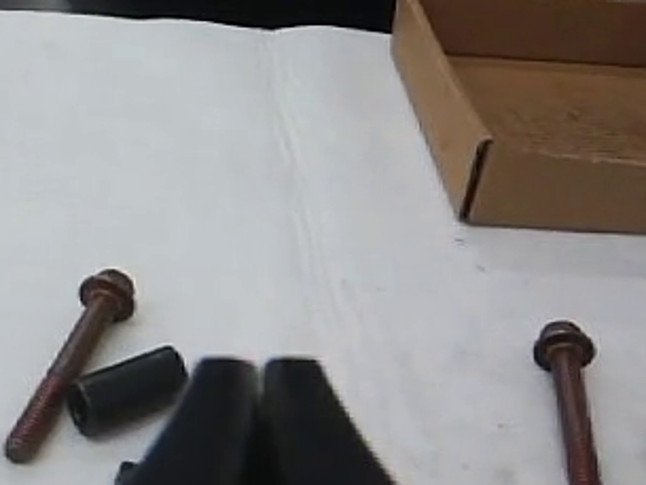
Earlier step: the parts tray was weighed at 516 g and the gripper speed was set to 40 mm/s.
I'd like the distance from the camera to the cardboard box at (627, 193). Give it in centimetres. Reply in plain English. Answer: Estimated at 43.1 cm.
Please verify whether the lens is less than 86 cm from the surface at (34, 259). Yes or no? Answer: Yes.
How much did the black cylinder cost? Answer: Can't tell from the photo
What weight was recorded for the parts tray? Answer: 516 g
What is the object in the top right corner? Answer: An open cardboard box
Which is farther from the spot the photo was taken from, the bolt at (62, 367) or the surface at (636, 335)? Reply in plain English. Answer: The farther one is the surface at (636, 335).
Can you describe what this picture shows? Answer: Two rusty-looking bolts and a black cylinder lie on a white surface near an open cardboard container, with dark gripper fingers at the bottom edge.
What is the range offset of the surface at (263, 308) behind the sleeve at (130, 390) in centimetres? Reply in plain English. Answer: 5.8 cm behind.
